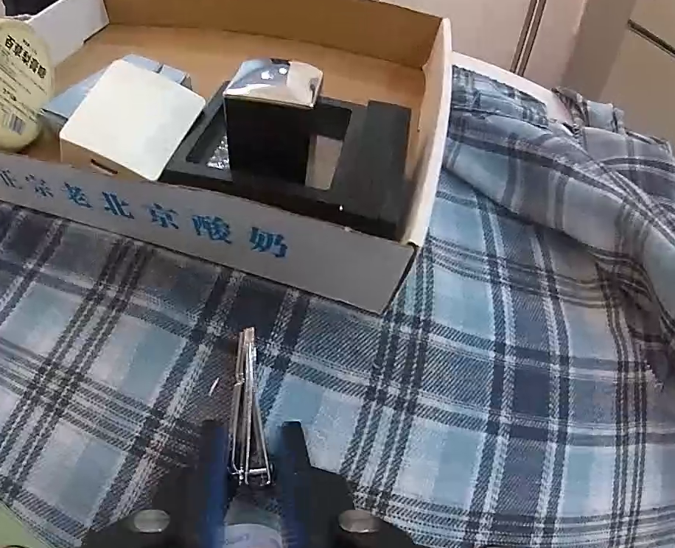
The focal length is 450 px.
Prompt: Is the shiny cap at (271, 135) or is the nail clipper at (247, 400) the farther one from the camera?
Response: I think the shiny cap.

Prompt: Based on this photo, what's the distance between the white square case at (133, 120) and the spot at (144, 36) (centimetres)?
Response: Around 15.0 centimetres.

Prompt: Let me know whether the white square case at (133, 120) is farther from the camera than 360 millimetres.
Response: No.

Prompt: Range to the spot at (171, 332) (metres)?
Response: Approximately 0.139 metres.

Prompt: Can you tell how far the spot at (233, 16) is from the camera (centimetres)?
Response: About 25.4 centimetres from the camera.

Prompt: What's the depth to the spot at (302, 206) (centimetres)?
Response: It's 15.2 centimetres away.

